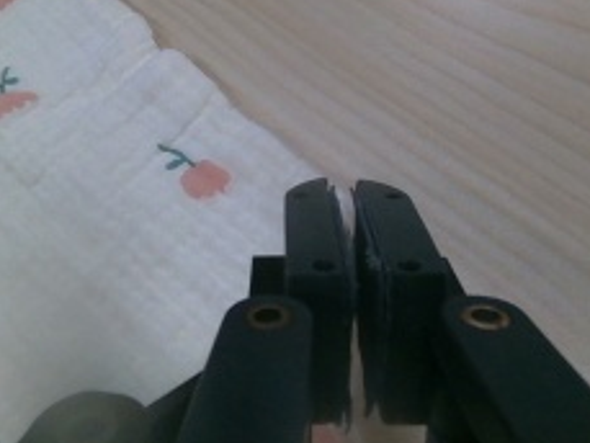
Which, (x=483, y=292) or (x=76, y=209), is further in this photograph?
(x=76, y=209)

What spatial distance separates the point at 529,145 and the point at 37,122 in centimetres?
15.5

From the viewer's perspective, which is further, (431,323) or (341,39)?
(341,39)

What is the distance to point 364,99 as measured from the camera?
0.545 feet

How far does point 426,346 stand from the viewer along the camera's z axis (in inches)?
3.04

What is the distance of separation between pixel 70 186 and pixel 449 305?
0.437 ft

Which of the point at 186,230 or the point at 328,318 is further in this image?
the point at 186,230

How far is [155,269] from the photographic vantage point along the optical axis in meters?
0.15

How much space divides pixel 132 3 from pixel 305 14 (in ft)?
0.24

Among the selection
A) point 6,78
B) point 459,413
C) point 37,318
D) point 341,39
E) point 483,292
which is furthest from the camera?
point 6,78

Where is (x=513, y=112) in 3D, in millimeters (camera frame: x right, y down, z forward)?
(60, -30, 153)

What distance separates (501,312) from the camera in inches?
2.80

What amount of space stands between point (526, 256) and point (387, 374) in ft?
0.23

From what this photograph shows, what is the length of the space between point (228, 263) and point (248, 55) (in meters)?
0.08

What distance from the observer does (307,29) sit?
186 millimetres

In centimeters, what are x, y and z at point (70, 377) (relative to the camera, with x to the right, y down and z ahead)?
(-5.1, 3.6, 13.0)

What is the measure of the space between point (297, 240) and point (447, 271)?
0.074 ft

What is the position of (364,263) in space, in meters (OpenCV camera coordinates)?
(0.011, 0.006, 0.086)

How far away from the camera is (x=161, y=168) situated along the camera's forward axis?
168mm

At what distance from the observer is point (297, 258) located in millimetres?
81

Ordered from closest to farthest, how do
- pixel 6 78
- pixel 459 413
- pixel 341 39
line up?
1. pixel 459 413
2. pixel 341 39
3. pixel 6 78

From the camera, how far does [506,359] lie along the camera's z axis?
0.205 ft

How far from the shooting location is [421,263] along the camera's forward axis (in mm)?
78
